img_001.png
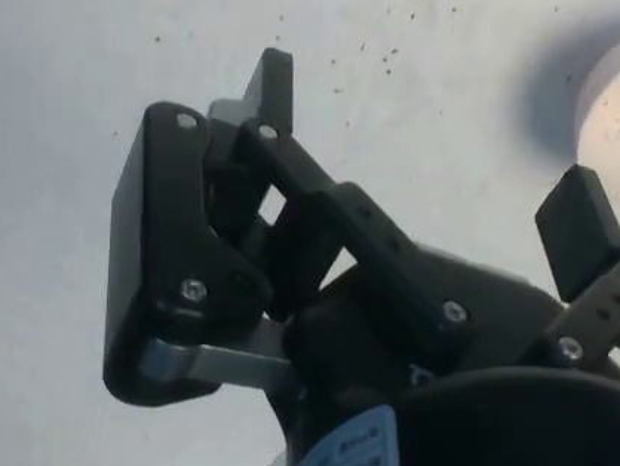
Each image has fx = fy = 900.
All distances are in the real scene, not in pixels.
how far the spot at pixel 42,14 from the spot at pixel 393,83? 20.1 centimetres
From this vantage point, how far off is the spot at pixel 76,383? 67.6 centimetres
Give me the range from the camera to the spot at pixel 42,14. 49.1 centimetres
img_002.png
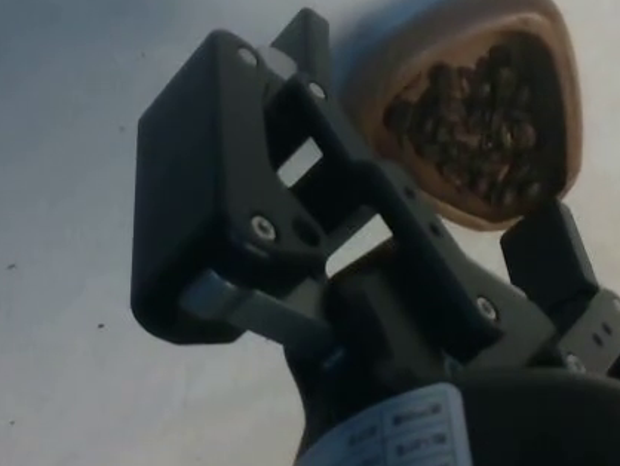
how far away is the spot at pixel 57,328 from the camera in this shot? 35.2 centimetres
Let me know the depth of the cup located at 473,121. 30.7 centimetres
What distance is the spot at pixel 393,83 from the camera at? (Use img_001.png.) 53.6 centimetres
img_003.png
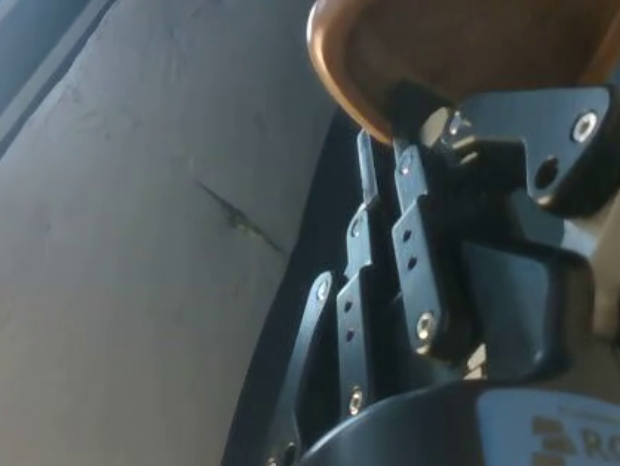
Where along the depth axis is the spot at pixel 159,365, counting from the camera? 204.4 centimetres
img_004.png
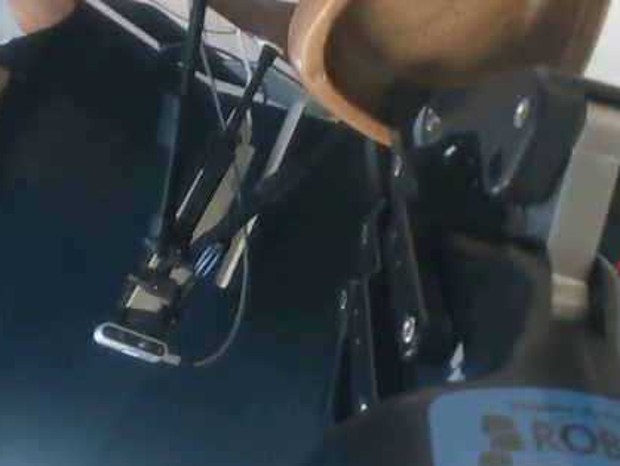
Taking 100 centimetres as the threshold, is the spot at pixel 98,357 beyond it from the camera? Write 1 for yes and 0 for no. 1
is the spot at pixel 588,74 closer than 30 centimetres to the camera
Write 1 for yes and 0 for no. 0
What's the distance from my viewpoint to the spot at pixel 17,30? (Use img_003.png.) 219.2 centimetres
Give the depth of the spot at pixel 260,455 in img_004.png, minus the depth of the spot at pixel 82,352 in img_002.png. 128.4 centimetres
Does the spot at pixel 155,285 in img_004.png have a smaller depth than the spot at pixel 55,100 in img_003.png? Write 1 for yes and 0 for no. 1
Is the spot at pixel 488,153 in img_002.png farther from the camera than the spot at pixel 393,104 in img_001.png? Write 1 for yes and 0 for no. 0
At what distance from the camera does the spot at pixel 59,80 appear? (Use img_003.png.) 221.2 centimetres
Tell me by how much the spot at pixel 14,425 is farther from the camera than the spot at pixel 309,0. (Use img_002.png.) 10.3 centimetres
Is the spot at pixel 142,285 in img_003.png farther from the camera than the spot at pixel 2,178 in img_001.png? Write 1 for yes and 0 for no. 1
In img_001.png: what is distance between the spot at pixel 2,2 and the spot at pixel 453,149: 27.6 centimetres
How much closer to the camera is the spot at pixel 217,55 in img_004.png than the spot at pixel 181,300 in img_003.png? 61.1 centimetres
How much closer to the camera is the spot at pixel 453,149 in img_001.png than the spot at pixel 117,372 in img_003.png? 138.1 centimetres
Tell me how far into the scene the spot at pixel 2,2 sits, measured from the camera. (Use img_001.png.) 48.6 centimetres
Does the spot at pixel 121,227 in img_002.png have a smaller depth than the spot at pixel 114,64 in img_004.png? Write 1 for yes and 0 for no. 1
